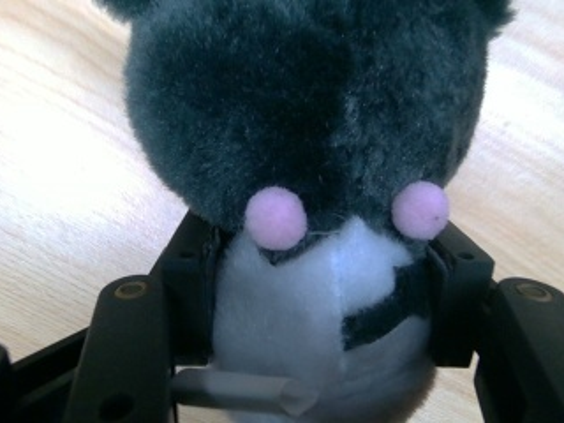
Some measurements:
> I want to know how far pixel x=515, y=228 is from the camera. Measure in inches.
6.0 inches
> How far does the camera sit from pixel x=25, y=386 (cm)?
6.1 centimeters
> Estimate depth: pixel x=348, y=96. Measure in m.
0.061 meters
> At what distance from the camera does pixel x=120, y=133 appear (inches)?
5.8 inches
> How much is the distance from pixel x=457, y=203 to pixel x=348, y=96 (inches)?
4.3 inches
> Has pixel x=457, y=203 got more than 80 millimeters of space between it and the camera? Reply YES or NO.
YES
